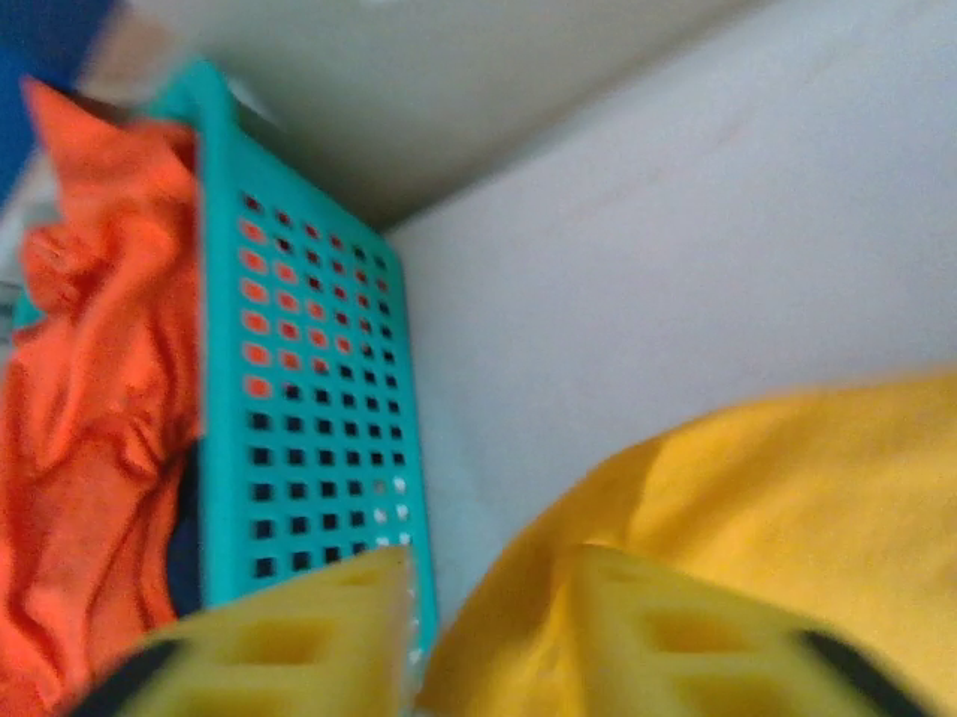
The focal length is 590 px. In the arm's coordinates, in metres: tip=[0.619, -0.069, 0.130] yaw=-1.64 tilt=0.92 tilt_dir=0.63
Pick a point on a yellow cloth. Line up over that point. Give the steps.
Yellow cloth: at (812, 501)
Going straight down, the gripper lands at: (678, 537)
Error right in the image ≈ 0.029 m
Error up in the image ≈ 0.009 m
Image right, in the arm's axes = (cos(yaw), sin(yaw)) = (cos(-1.64), sin(-1.64)) = (-0.069, -0.998)
Image up, in the arm's axes = (-sin(yaw), cos(yaw)) = (0.998, -0.069)
Move = error right × image right + error up × image up = 0.029 × (-0.069, -0.998) + 0.009 × (0.998, -0.069) = (0.007, -0.030) m
New position = tip + move = (0.619, -0.069) + (0.007, -0.030) = (0.626, -0.099) m
Length of the move = √(0.007² + (-0.030)²) = 0.031 m
Lined up before moving (within 0.02 m)? 0.031 ≥ 0.02, so no
